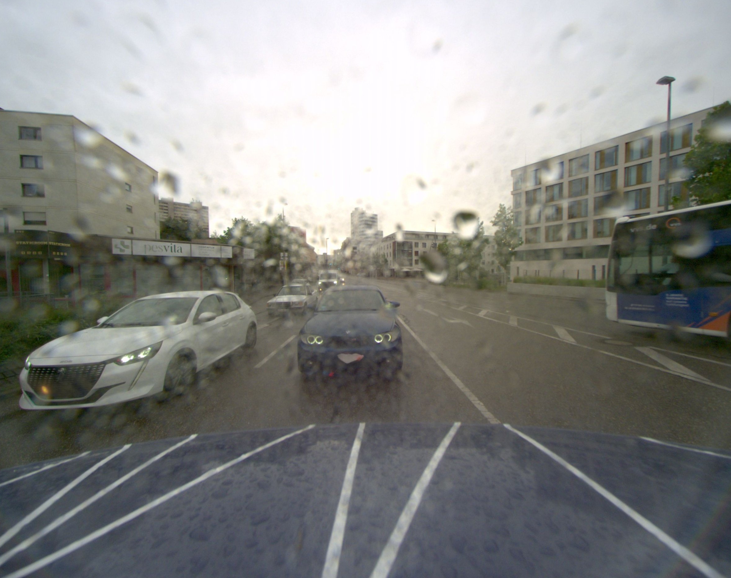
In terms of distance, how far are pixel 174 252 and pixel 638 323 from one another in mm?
20885

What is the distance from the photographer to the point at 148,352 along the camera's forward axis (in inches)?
142

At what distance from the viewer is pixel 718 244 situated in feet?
17.3

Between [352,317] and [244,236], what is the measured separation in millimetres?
42213

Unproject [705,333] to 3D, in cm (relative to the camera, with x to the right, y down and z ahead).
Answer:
(654, 85, 549)

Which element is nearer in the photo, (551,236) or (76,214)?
(76,214)

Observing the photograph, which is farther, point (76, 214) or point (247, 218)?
point (247, 218)

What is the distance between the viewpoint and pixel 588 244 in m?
41.9

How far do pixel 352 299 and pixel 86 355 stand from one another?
4.10m

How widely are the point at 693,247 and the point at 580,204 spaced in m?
46.8

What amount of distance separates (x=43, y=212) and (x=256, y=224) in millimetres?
25316

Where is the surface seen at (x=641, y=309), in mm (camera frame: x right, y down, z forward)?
(6267, 465, 6463)

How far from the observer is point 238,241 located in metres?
42.6

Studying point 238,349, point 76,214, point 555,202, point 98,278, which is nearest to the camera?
point 238,349

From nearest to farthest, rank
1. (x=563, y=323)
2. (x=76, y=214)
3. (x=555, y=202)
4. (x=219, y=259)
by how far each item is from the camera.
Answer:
(x=563, y=323), (x=219, y=259), (x=76, y=214), (x=555, y=202)

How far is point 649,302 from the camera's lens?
6.34m

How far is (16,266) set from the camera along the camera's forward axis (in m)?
14.5

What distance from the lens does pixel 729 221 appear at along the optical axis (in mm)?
5111

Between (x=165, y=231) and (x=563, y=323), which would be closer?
(x=563, y=323)

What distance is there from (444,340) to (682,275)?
5182 mm

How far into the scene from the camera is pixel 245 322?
246 inches

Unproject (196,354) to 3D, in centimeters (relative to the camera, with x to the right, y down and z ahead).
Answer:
(-265, 102, 442)

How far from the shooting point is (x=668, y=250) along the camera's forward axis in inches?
236
